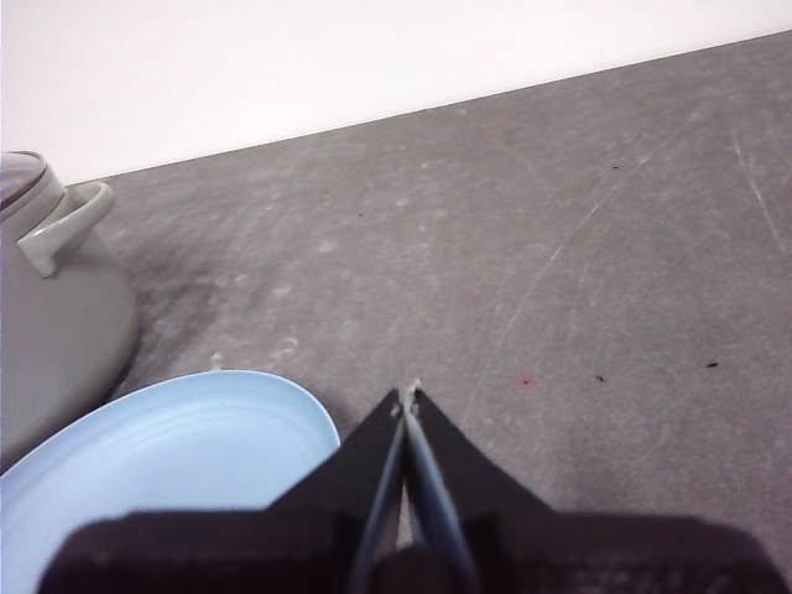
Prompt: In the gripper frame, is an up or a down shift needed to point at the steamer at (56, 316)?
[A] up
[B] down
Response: [B]

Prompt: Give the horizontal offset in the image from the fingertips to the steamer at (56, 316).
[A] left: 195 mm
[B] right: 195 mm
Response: [A]

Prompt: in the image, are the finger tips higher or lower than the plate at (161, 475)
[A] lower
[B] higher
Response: [B]

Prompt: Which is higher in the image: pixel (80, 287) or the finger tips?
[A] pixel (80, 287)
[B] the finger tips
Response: [A]

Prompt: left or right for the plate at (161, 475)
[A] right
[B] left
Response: [B]

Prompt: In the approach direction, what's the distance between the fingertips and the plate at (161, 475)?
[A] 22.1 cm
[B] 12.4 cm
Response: [B]

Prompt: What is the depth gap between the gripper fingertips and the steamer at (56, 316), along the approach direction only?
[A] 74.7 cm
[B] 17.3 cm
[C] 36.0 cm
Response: [B]

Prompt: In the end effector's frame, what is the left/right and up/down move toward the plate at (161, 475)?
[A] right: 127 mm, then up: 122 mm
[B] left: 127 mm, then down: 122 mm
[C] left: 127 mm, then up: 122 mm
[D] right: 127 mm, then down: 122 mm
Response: [B]

